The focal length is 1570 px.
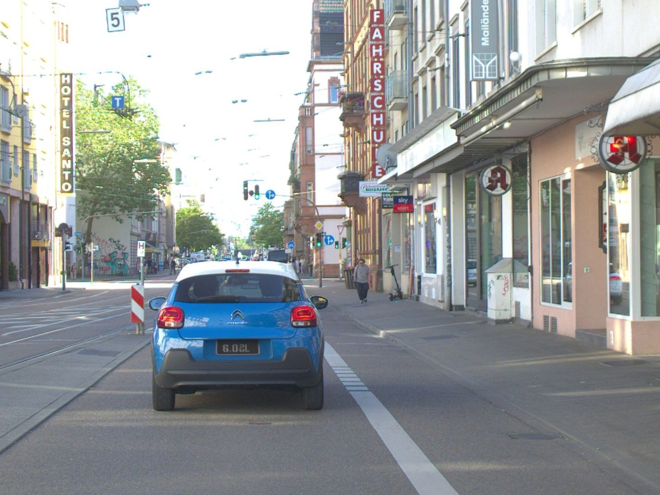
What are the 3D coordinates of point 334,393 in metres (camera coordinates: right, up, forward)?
(0.05, -1.64, 17.73)

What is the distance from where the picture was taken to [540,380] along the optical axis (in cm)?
1937

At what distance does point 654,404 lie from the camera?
1563 cm

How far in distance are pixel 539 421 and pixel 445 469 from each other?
12.1 ft

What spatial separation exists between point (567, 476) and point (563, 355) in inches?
472

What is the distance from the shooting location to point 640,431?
13.6m

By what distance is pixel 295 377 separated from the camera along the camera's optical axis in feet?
47.9

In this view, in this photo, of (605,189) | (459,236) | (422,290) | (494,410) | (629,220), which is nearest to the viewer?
(494,410)

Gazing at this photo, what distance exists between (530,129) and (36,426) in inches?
580

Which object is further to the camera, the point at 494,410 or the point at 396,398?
the point at 396,398

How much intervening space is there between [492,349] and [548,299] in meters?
3.95

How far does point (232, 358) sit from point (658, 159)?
698 cm

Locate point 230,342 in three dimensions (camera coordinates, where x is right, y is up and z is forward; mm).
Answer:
(-925, -880, 14634)

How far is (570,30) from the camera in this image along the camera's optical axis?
2738 centimetres

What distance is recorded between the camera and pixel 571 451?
12650mm

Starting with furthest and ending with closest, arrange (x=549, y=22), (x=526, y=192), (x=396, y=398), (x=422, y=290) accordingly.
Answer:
(x=422, y=290) > (x=526, y=192) > (x=549, y=22) > (x=396, y=398)

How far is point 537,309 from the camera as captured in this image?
30628 millimetres

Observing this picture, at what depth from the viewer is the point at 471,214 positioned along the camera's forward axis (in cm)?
4181

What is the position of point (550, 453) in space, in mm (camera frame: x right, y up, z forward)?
(1727, -1611, 12385)

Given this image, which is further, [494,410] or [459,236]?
[459,236]

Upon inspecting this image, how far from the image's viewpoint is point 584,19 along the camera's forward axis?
2558 cm

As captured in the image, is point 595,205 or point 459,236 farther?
point 459,236

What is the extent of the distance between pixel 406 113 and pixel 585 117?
119 ft
